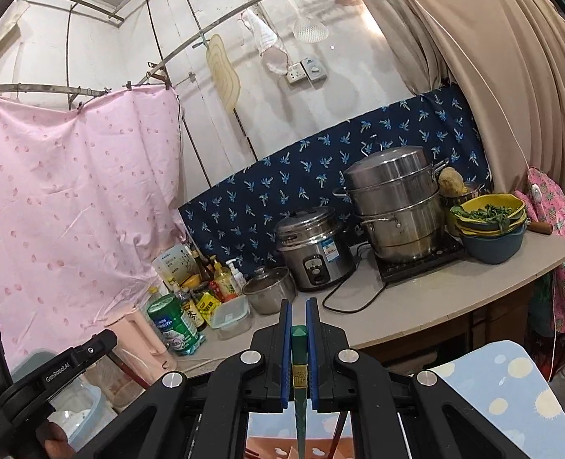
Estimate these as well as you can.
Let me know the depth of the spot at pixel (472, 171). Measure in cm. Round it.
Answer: 77
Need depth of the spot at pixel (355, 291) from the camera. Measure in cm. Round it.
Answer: 76
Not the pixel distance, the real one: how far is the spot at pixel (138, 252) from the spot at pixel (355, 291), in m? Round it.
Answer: 0.87
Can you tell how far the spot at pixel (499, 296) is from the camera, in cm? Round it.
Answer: 42
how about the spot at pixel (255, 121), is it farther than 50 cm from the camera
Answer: Yep
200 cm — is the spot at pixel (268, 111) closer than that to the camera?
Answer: Yep
